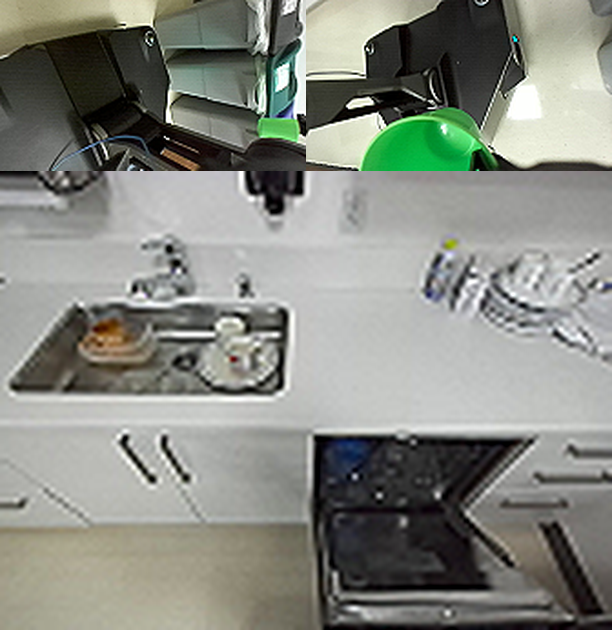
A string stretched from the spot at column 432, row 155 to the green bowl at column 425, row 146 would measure 1.4 centimetres.
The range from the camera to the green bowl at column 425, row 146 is 18.8 centimetres.
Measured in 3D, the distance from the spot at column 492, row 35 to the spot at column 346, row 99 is 40.0 centimetres.
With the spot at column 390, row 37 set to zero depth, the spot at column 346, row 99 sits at -38.1 centimetres.
